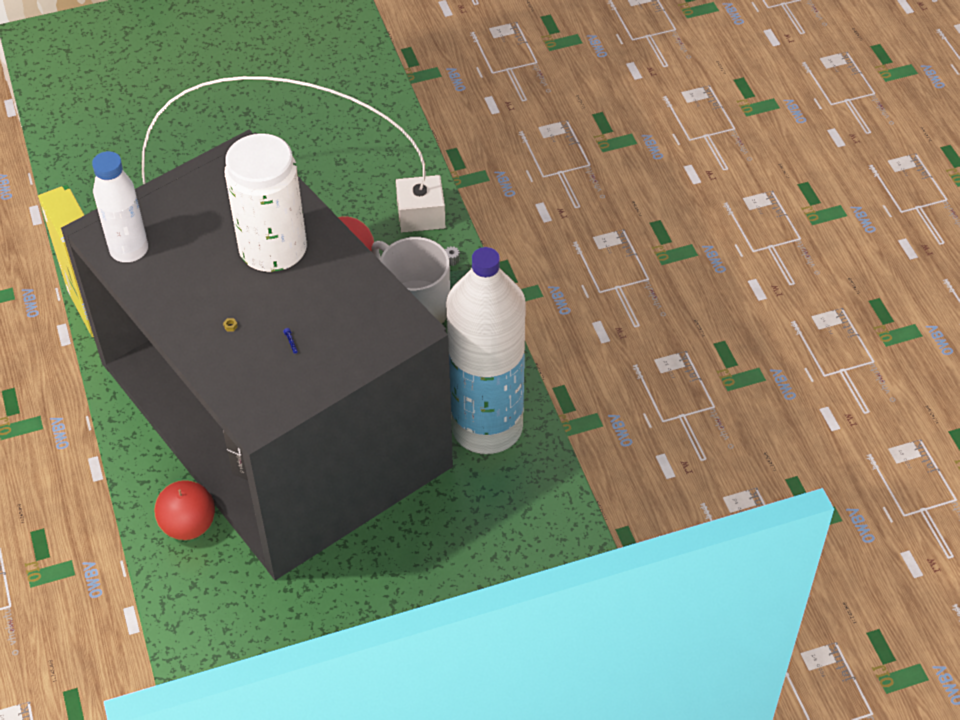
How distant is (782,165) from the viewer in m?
3.531

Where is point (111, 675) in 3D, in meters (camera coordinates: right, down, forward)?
(-0.611, 0.523, 2.838)

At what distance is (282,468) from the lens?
1.814 m

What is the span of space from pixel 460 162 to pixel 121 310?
5.096ft

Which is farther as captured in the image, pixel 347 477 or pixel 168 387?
pixel 168 387

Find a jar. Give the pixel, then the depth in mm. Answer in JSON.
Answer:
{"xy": [265, 202], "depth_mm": 1810}

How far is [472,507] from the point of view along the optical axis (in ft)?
6.622

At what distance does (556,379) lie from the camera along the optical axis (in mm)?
3202

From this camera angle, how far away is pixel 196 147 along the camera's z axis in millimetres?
2380

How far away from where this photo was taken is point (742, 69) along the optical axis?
12.156 feet

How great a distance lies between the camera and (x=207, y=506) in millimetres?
1965

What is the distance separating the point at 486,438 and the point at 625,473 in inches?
42.15

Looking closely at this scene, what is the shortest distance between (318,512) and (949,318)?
1.757 m

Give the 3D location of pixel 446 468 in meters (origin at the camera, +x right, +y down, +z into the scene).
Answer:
(-0.040, 0.130, 2.045)

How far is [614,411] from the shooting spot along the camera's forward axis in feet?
10.355

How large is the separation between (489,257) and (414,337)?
0.388ft

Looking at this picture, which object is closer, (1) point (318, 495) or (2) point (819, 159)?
(1) point (318, 495)

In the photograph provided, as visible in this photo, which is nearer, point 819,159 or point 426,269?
point 426,269
